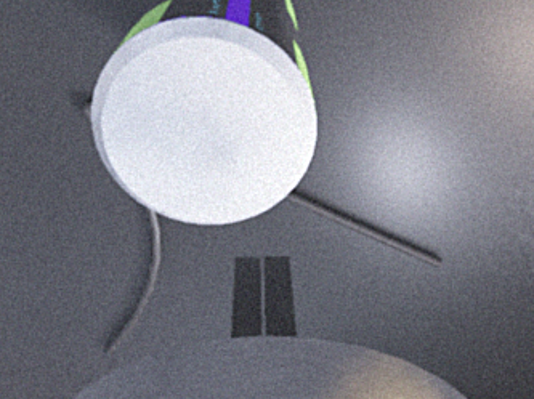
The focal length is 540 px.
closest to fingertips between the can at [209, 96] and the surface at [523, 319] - the can at [209, 96]
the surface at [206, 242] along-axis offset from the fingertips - 5.8 inches
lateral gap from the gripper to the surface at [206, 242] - left 1.3 inches
